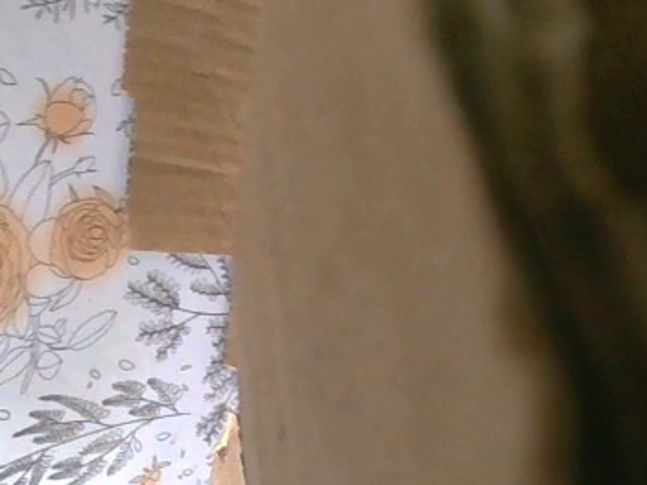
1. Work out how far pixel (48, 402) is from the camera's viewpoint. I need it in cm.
22.1
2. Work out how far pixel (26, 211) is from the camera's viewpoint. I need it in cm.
20.7
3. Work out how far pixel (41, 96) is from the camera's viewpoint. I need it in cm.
20.7
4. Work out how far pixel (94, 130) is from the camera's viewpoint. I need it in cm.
22.3
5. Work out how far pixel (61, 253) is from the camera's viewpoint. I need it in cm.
21.8
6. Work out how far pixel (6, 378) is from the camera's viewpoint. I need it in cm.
20.8
